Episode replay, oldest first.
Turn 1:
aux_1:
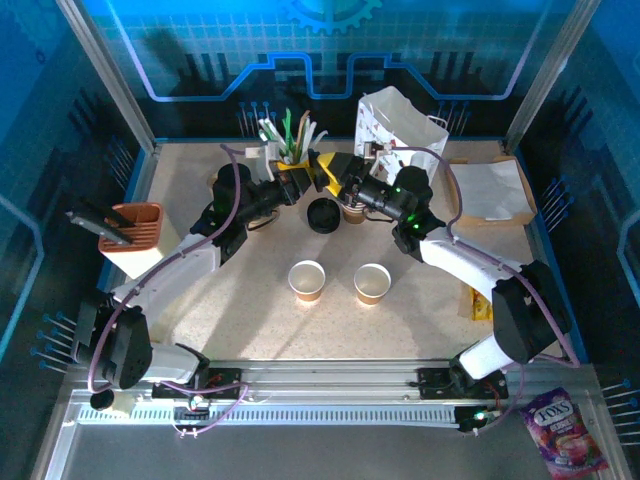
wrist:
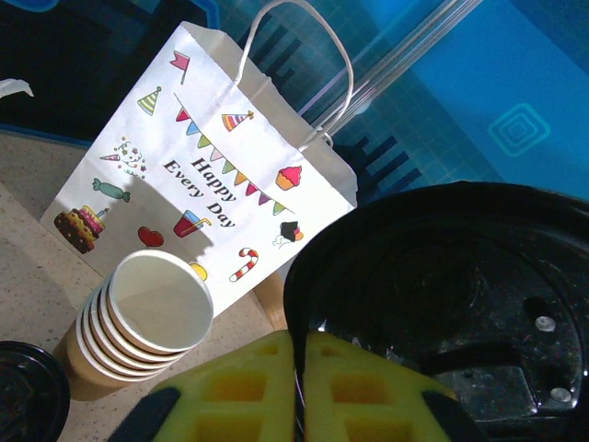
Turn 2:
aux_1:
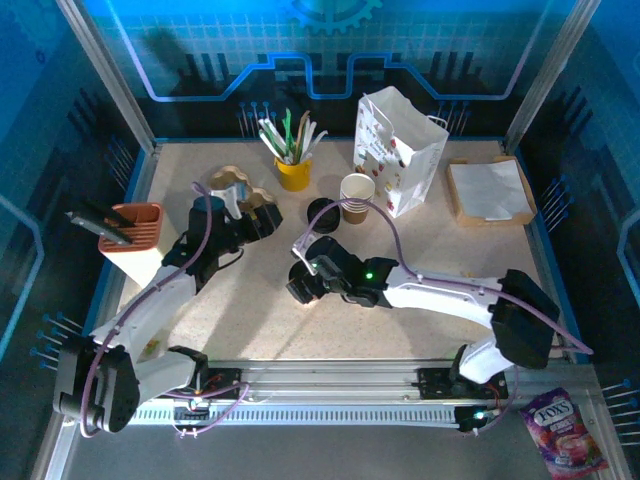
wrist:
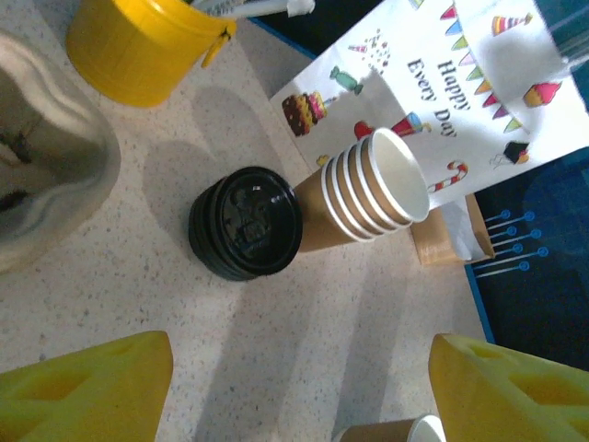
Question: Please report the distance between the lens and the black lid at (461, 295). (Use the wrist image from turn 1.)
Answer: roughly 0.098 m

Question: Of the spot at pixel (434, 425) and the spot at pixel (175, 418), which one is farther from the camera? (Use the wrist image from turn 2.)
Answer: the spot at pixel (434, 425)

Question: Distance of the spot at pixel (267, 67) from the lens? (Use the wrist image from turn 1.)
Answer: roughly 0.598 m

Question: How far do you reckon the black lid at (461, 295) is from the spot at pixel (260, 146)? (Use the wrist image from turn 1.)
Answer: roughly 0.239 m

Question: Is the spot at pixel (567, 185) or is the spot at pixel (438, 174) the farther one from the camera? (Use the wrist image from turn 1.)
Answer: the spot at pixel (438, 174)

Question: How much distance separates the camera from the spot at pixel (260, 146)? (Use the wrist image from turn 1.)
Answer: roughly 0.309 m

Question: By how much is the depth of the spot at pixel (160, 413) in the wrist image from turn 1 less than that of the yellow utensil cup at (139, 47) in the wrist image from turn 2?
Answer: 0.201 m

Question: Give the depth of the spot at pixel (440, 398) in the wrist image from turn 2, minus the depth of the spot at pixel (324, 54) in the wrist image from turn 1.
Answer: -0.551 m

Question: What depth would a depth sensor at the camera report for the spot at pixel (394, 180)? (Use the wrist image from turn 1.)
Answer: roughly 0.738 m

